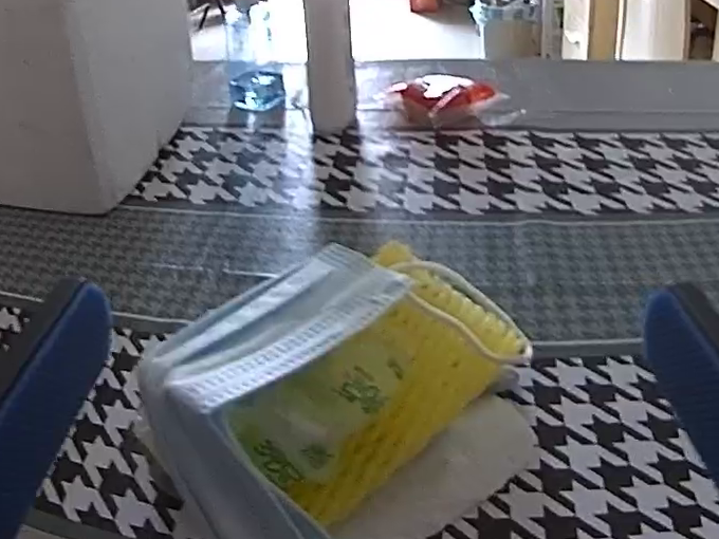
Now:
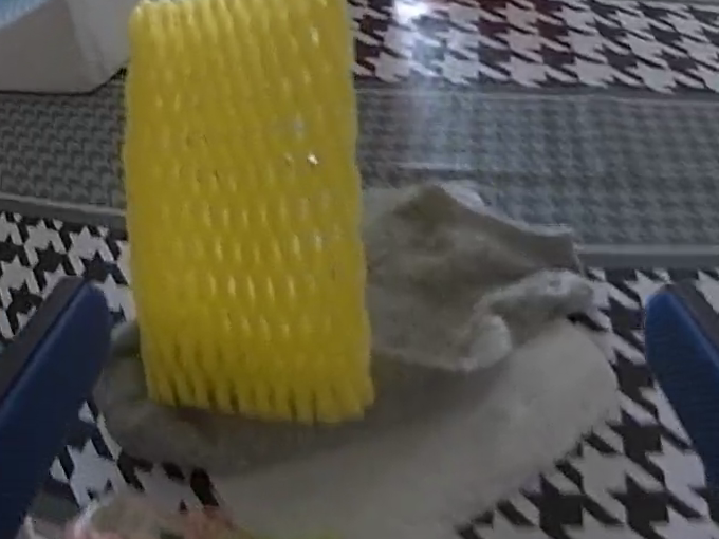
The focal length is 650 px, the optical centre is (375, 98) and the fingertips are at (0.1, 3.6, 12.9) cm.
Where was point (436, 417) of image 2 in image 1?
[394, 461]
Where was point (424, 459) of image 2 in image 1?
[387, 492]
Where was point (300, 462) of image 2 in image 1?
[288, 491]
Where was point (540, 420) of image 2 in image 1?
[475, 466]
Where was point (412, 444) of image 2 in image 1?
[377, 480]
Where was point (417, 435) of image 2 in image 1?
[380, 474]
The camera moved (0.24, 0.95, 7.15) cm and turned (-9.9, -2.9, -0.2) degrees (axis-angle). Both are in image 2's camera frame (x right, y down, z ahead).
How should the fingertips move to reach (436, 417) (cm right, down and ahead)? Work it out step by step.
Match in image 1: (394, 461)
Lens distortion: too large to triangulate
Depth by eye ≈ 16.1 cm
Right of the camera ≈ 1.6 cm
Down from the camera ≈ 8.7 cm
Offset = (right, down, depth) - fingertips = (1.6, 8.7, 16.1) - (0.1, 3.6, 12.9) = (1.5, 5.1, 3.2) cm
Is that point where the fingertips would close? no
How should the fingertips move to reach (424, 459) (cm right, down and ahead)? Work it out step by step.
Match in image 1: (387, 492)
Lens distortion: too large to triangulate
Depth by eye ≈ 15.7 cm
Right of the camera ≈ 1.3 cm
Down from the camera ≈ 9.8 cm
Offset = (right, down, depth) - fingertips = (1.3, 9.8, 15.7) - (0.1, 3.6, 12.9) = (1.2, 6.2, 2.8) cm
Is that point where the fingertips would close? no
